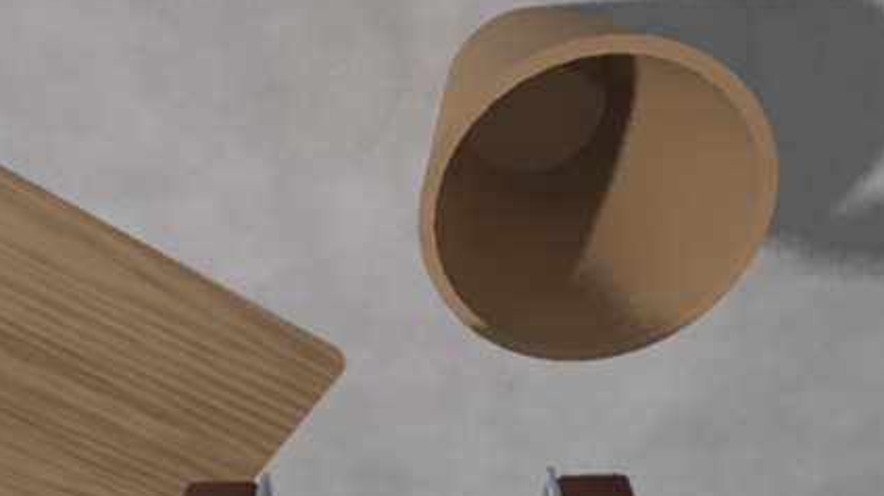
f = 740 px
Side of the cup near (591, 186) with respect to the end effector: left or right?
right
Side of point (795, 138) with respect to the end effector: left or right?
right
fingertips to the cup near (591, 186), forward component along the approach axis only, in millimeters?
100
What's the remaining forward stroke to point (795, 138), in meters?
0.122
